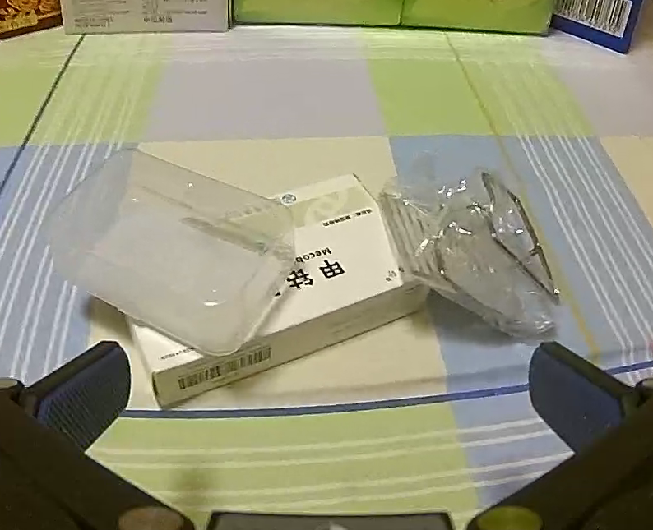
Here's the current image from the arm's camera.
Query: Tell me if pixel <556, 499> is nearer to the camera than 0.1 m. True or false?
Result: True.
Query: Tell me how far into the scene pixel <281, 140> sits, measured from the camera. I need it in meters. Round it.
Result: Depth: 0.34 m.
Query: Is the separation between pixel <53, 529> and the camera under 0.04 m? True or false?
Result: False.
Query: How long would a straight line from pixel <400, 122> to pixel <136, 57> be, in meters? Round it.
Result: roughly 0.19 m
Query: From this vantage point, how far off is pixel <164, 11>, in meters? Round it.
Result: Roughly 0.40 m.
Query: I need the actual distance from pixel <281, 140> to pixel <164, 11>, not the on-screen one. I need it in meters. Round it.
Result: It's about 0.16 m.
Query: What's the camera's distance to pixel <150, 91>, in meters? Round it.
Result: 0.36 m or so.
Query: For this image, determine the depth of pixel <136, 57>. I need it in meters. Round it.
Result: About 0.39 m.
